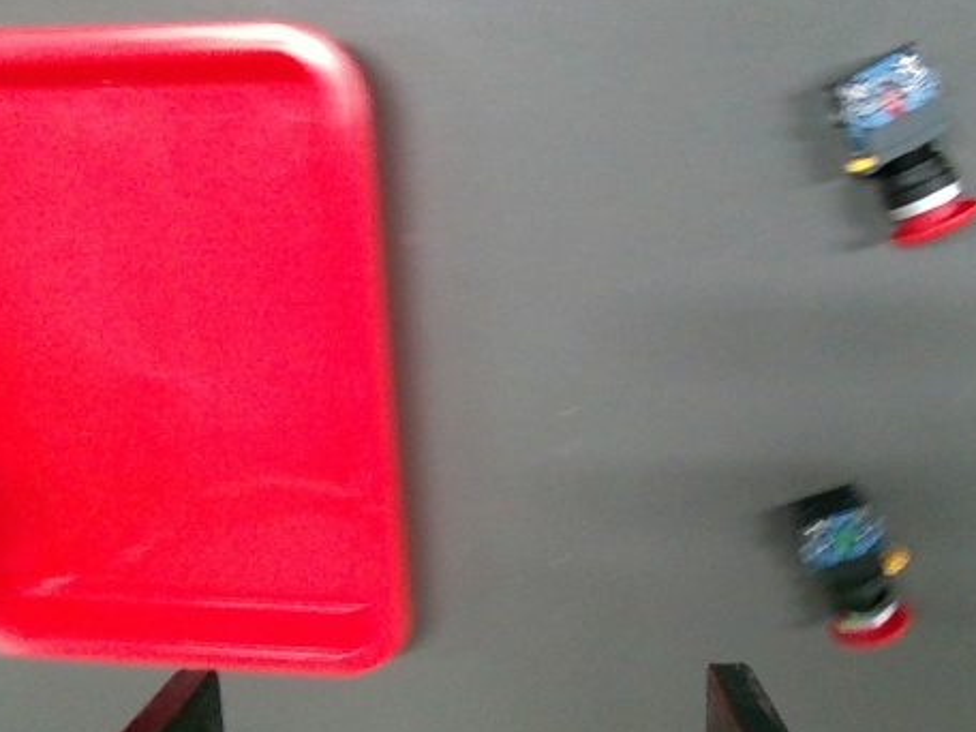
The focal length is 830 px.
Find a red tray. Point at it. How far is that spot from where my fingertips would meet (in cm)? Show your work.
Where the fingertips would meet: at (468, 721), depth ≈ 16.4 cm
Red tray: at (131, 334), depth ≈ 43.2 cm
Forward = object depth - fingertip depth = 43.2 - 16.4 = 26.8 cm
Right of the fingertips ≈ -19.3 cm
Down from the fingertips ≈ -10.0 cm
Straight-line distance = √(forward² + right² + down²) = √(26.8² + (-19.3)² + (-10.0)²) = 34.5 cm
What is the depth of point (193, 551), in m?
0.473
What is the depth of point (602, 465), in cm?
43.0
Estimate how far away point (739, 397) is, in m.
0.410
